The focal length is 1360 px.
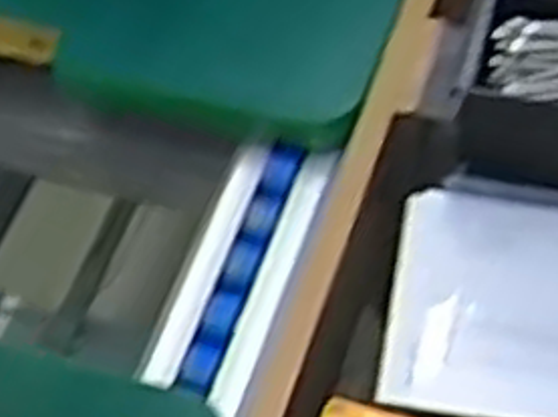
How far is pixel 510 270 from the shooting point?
805 mm

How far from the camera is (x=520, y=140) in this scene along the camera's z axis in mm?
834

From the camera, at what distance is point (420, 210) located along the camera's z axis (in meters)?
0.822

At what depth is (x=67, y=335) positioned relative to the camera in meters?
1.366

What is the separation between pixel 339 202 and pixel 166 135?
0.161 m

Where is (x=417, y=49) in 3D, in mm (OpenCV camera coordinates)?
(87, -99, 860)

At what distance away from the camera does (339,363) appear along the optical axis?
1.077 m

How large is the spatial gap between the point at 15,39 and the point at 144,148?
116mm

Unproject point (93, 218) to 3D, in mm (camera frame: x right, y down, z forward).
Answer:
(-180, 10, 1317)

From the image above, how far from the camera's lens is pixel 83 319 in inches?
53.91

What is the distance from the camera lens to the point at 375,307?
3.458 ft

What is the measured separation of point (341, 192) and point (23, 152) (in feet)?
0.983

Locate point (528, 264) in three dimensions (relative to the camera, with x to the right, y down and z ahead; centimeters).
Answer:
(14.8, 3.4, 80.7)

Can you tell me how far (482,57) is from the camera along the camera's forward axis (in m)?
0.839

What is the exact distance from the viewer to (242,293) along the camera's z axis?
2.667ft

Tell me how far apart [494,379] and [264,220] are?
172mm
